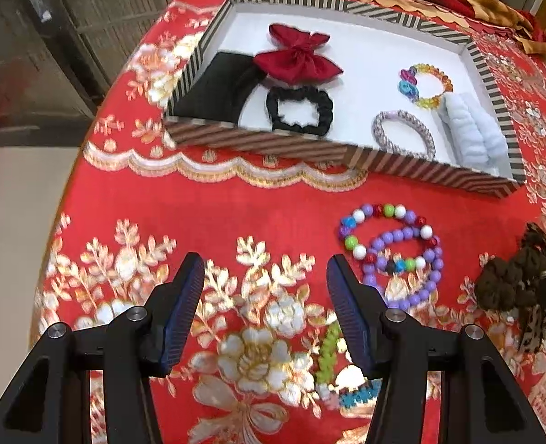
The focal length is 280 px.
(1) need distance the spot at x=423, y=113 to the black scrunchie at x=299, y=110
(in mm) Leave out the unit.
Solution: 130
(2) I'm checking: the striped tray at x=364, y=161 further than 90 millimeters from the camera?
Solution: Yes
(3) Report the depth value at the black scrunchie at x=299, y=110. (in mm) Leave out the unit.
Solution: 240
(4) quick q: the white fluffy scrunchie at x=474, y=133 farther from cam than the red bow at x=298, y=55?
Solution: No
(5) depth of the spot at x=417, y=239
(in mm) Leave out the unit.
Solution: 202
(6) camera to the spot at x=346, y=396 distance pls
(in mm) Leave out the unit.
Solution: 165
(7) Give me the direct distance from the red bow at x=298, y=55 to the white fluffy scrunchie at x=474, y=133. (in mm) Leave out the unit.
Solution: 183
